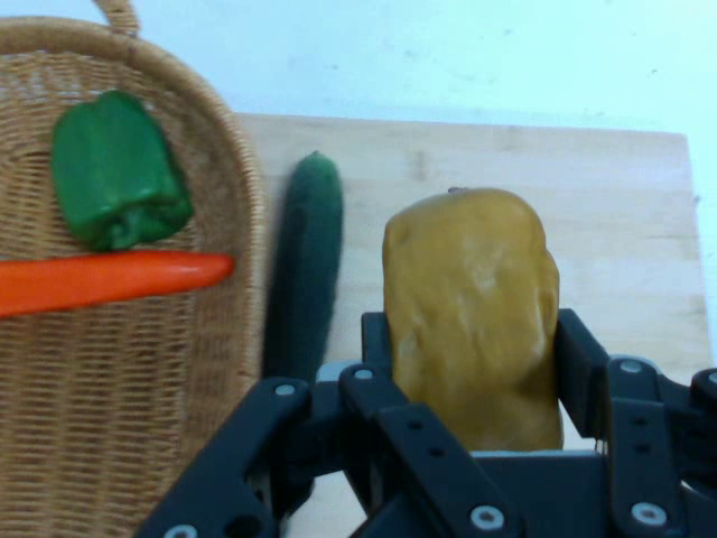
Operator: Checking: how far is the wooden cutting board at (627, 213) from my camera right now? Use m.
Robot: The wooden cutting board at (627, 213) sits about 0.462 m away.
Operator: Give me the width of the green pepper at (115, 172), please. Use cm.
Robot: About 6.6 cm, judging by the image.
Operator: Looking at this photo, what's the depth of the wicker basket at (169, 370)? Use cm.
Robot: Approximately 40.5 cm.
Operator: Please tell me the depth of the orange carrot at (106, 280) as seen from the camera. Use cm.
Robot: It's roughly 38.7 cm from the lens.
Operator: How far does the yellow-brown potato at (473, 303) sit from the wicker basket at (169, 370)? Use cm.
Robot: About 27.4 cm apart.
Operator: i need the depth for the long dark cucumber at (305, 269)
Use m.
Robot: 0.400 m, roughly.
